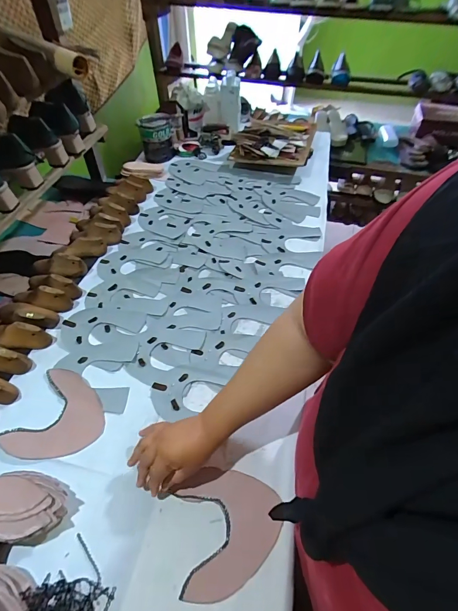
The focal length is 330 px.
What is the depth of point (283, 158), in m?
1.141
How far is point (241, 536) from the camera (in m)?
0.501
